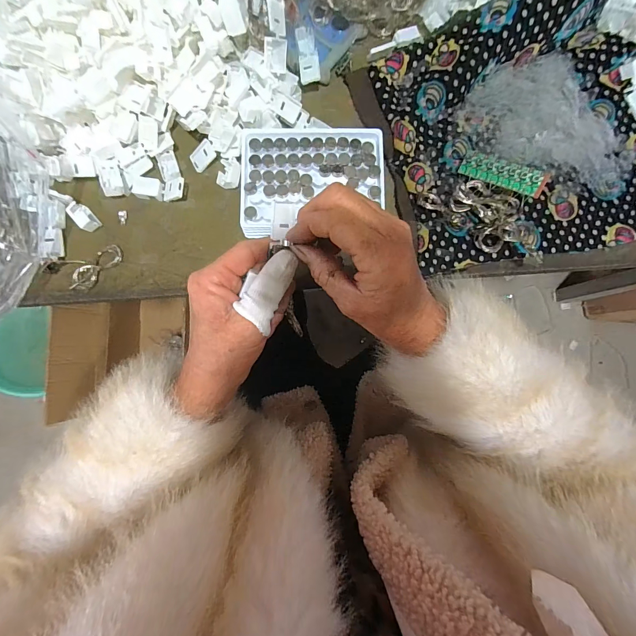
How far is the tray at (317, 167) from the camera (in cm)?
31.3
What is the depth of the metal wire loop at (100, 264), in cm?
31.8
